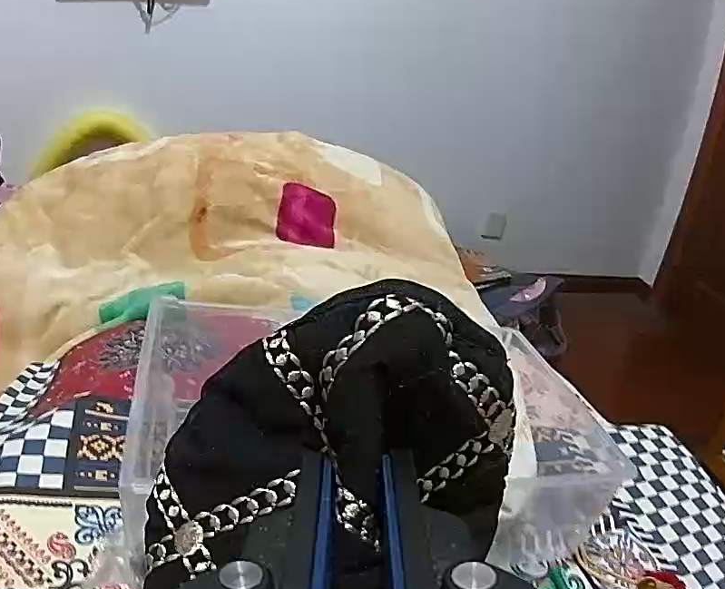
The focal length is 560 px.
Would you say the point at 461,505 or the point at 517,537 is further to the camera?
the point at 517,537

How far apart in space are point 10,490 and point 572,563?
324 millimetres

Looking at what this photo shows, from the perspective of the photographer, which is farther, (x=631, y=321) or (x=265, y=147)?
(x=631, y=321)

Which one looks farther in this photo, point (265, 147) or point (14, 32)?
point (14, 32)

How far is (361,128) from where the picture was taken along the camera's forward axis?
5.184ft

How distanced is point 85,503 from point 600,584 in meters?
0.29

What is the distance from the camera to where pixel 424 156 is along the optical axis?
168.4 centimetres

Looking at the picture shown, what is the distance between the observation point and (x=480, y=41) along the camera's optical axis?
153.8 centimetres

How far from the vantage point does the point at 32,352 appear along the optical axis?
526 millimetres

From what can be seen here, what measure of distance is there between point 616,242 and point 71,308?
6.839ft

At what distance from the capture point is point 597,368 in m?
1.67

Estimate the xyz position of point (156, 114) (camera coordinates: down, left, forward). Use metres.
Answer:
(-0.488, 0.550, 1.375)

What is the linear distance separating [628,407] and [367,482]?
161.9 centimetres

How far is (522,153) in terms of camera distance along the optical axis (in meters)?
1.78

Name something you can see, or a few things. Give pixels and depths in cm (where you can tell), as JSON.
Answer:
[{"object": "bin", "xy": [179, 396]}, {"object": "black pouch", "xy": [333, 414], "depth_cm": 11.1}]

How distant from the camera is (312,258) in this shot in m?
0.69

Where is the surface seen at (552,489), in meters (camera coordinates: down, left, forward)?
(0.093, -0.091, 0.245)

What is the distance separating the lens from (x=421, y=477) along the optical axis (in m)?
0.12
